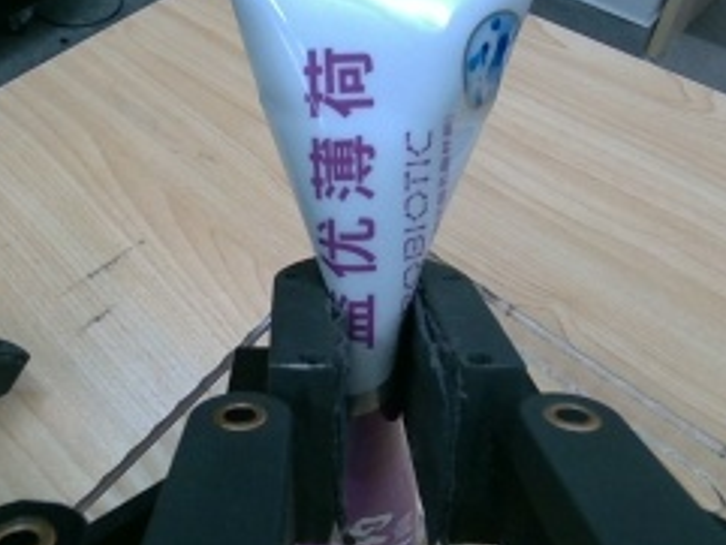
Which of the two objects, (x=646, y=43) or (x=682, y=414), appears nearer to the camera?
(x=682, y=414)

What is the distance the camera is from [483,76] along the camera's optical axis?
0.250 feet

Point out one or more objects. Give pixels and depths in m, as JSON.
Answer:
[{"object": "white tube", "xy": [381, 103], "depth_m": 0.074}]

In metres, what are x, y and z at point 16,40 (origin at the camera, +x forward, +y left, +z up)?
(1.374, 0.762, 0.511)

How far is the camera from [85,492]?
0.720ft

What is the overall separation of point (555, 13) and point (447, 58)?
1.480m

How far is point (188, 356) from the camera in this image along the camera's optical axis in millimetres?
251

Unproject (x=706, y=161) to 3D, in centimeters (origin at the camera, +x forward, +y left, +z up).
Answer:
(32.0, -16.0, 5.2)

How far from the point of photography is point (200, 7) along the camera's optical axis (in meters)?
0.393

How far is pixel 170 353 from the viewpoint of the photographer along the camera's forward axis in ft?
0.825

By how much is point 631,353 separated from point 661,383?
0.015 meters

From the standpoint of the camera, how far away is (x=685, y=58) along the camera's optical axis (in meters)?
1.343

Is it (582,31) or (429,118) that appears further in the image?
(582,31)

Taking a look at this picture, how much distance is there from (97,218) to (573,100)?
9.57 inches

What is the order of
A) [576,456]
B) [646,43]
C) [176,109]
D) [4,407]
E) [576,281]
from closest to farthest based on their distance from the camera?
[576,456] < [4,407] < [576,281] < [176,109] < [646,43]

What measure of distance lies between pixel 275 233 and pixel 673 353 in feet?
0.542

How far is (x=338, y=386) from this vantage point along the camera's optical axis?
77mm

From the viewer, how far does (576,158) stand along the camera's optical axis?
0.319 meters
